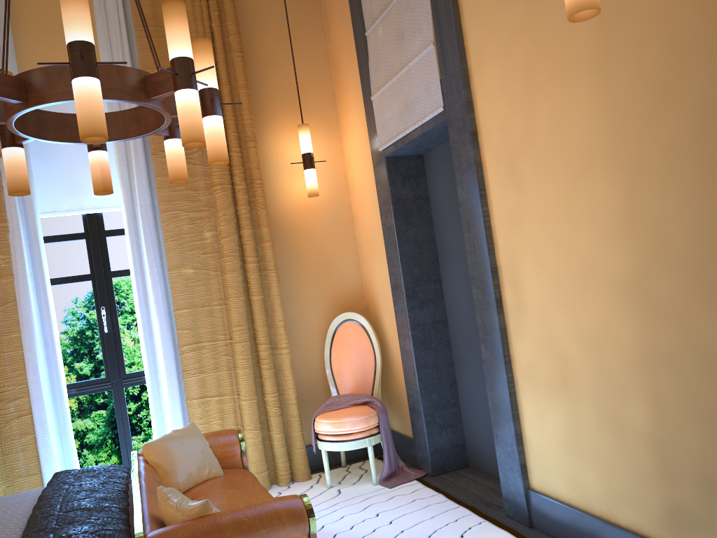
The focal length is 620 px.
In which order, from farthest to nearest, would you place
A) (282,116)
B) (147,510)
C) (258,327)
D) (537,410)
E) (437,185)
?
(282,116)
(258,327)
(437,185)
(537,410)
(147,510)

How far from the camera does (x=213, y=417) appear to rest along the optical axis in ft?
14.2

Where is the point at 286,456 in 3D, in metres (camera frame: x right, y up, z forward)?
(-0.51, -1.24, 4.40)

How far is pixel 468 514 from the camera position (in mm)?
3406

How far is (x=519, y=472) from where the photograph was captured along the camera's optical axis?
316cm

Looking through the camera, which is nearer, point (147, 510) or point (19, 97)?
point (19, 97)

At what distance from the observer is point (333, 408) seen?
4.27 m

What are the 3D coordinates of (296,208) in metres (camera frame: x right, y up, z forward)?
(-0.47, 0.56, 4.75)

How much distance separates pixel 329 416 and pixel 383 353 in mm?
787

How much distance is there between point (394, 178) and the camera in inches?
164

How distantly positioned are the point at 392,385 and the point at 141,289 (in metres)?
1.93

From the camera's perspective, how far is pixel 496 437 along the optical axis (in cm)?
332

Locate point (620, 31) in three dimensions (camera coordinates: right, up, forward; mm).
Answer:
(939, 901, 2230)

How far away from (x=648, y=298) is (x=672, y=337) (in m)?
0.16

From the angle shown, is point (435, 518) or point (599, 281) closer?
point (599, 281)

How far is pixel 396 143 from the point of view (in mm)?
3946

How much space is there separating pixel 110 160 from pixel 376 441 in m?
2.75

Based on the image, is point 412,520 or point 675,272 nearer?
point 675,272

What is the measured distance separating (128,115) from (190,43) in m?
0.64

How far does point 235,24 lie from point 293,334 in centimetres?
229

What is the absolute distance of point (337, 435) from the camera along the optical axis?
4116 mm

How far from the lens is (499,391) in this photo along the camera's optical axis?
3224 mm

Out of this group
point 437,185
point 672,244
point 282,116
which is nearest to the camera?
point 672,244
